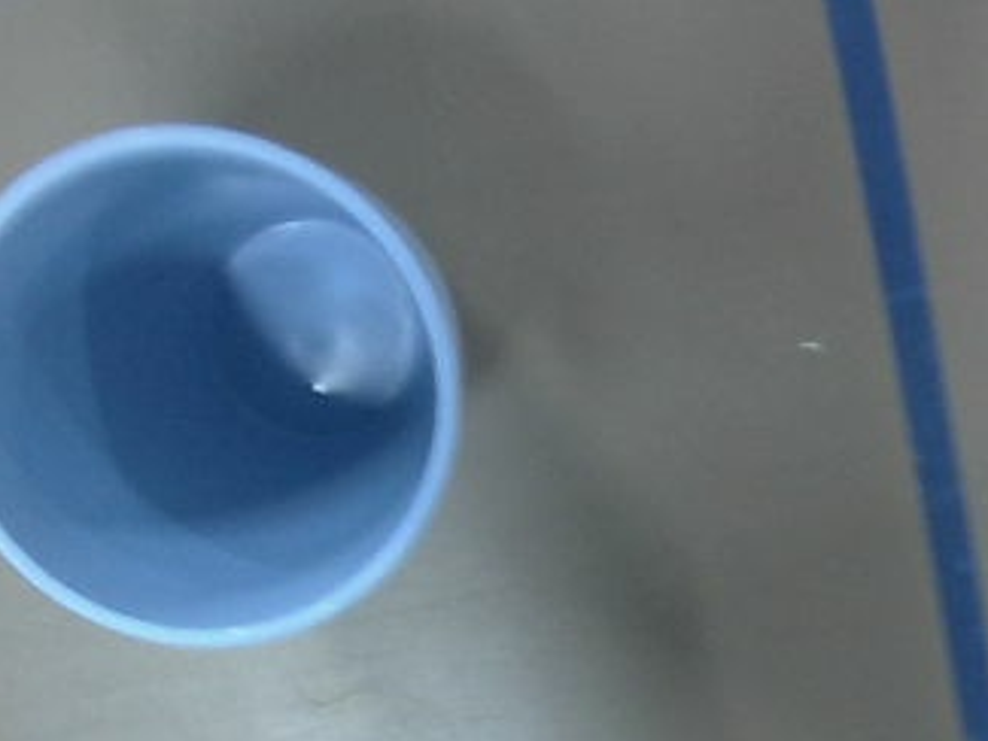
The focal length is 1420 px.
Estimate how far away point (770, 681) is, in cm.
33.6
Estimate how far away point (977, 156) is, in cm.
30.5
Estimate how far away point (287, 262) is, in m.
0.314
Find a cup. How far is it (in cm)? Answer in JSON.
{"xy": [196, 362], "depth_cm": 30.8}
